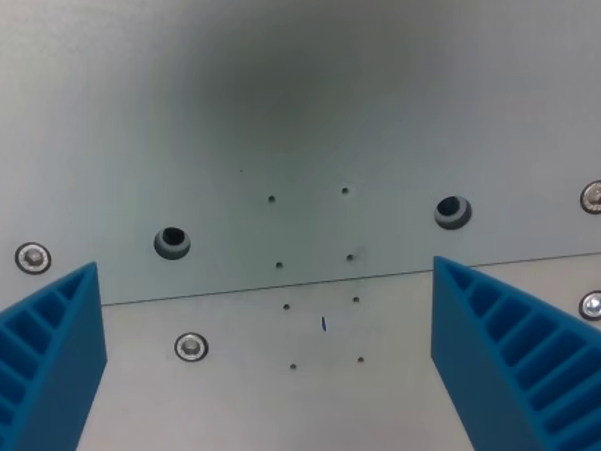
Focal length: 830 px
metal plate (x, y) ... (267,46)
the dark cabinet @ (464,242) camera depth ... Not visible.
